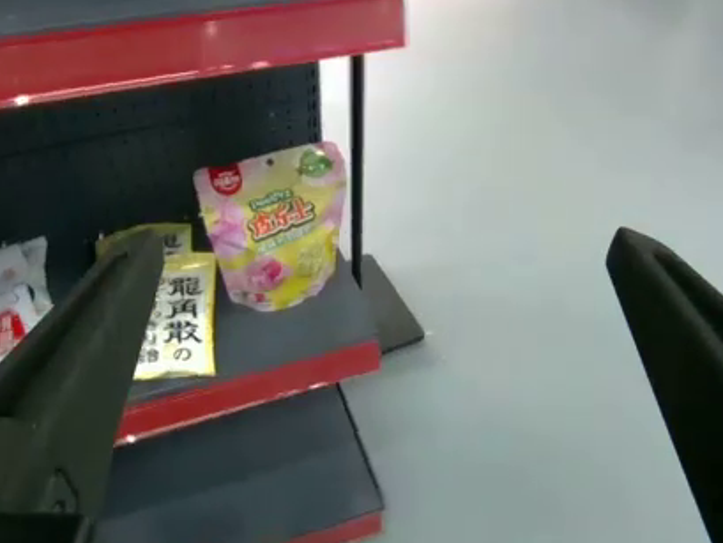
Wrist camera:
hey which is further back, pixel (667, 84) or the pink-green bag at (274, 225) pixel (667, 84)
